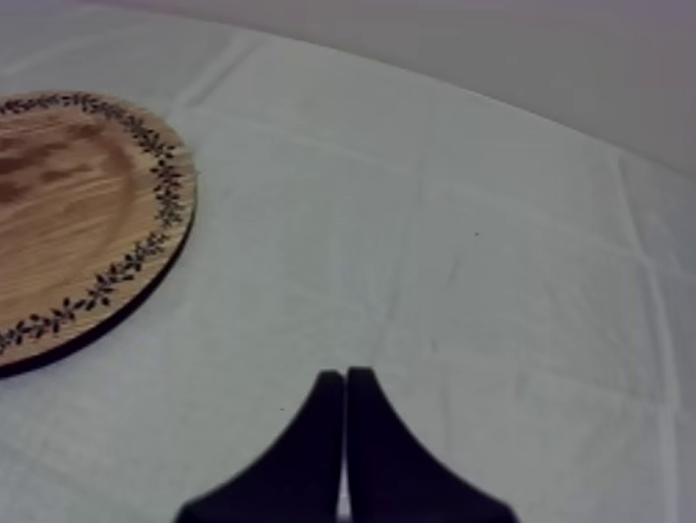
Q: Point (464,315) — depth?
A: Roughly 0.359 m.
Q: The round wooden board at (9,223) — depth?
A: Roughly 0.329 m.
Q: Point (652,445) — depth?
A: Roughly 0.307 m.
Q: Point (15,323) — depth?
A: Roughly 0.272 m.
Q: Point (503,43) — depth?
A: Roughly 0.564 m.
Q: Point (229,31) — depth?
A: Roughly 0.589 m.
